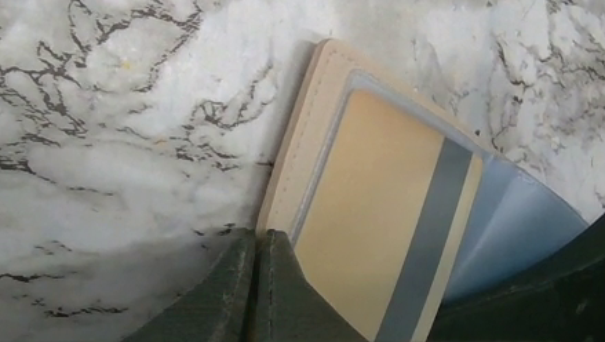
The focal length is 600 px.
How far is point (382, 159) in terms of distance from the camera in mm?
180

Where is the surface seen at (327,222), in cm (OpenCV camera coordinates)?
(0.7, 1.5, 17.0)

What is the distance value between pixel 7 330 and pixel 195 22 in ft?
0.25

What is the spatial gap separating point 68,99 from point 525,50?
179mm

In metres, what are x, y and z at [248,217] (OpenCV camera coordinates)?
(-0.014, 0.012, 0.153)

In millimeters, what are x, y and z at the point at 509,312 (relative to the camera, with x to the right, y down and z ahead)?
(63, 43, 185)

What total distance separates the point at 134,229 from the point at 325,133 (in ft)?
0.19

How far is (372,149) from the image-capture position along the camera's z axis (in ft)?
0.58

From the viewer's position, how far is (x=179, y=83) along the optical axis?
0.447 feet

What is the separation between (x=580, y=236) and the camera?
0.20m

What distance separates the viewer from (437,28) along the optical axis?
7.74 inches

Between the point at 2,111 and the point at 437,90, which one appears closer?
the point at 2,111

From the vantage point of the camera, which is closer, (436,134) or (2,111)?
(2,111)

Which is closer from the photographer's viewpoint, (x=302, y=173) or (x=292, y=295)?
(x=292, y=295)

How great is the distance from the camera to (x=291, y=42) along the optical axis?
156 mm

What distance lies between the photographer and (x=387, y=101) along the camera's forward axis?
6.99 inches

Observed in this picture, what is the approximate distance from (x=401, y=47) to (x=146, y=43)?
86mm

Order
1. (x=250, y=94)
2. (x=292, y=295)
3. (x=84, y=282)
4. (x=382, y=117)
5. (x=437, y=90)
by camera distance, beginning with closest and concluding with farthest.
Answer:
(x=292, y=295)
(x=84, y=282)
(x=250, y=94)
(x=382, y=117)
(x=437, y=90)

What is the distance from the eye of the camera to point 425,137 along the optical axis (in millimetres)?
190

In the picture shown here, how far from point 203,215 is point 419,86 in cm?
8.7

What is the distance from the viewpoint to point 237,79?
14.6cm

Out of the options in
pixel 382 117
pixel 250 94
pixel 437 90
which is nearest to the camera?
pixel 250 94
